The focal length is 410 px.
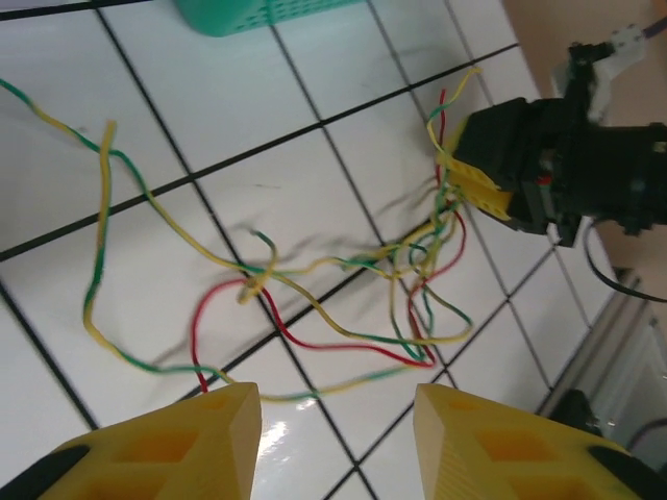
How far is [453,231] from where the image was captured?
13.13 inches

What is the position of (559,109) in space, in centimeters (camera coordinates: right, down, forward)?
(13.6, -8.5, 24.3)

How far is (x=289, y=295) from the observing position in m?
0.249

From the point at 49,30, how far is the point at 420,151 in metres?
0.248

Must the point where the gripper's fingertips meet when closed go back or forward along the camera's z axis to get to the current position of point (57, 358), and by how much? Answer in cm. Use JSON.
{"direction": "forward", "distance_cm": 8.9}

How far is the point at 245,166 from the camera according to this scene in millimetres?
245

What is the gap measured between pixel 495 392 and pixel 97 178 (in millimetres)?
322

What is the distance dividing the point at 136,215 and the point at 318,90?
0.149 metres

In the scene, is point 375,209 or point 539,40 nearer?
point 375,209

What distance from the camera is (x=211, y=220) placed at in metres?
0.229

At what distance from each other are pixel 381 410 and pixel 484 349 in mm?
115

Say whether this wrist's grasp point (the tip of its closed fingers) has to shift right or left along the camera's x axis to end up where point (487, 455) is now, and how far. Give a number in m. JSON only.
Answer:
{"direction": "right", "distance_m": 0.022}

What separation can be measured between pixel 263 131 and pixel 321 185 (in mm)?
50

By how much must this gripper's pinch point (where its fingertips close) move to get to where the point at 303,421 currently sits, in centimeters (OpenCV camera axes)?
(-1.8, 6.5, 14.8)

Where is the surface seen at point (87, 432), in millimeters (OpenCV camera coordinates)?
(-110, 82, 184)

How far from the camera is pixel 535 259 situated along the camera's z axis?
15.57 inches

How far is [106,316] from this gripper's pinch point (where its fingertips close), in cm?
14.8

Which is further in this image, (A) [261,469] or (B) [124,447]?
(A) [261,469]

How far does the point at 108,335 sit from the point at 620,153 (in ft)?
0.945

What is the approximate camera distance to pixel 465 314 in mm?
329

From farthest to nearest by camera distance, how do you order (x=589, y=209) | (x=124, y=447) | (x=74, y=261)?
(x=589, y=209) > (x=74, y=261) > (x=124, y=447)

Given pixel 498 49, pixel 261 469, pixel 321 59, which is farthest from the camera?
pixel 498 49

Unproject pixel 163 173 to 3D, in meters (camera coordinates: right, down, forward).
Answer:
(-0.090, -0.042, 0.219)

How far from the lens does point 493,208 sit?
31.0 cm

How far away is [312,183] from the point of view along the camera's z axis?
269 millimetres

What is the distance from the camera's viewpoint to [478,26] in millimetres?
402

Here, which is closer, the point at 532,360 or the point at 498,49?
the point at 532,360
